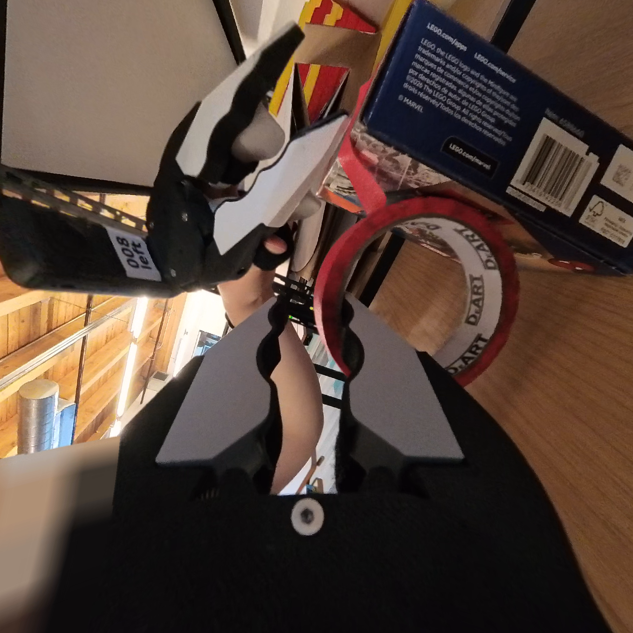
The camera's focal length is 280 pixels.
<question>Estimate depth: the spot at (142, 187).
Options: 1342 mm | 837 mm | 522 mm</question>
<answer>837 mm</answer>
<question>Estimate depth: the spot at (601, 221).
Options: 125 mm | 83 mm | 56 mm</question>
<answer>125 mm</answer>
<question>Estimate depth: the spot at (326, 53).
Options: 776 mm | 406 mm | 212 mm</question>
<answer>406 mm</answer>
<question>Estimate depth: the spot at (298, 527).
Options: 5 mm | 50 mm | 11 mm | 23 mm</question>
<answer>50 mm</answer>
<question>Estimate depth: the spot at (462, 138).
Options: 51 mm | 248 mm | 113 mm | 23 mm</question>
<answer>113 mm</answer>
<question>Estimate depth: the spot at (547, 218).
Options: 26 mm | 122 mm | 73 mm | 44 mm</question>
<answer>122 mm</answer>
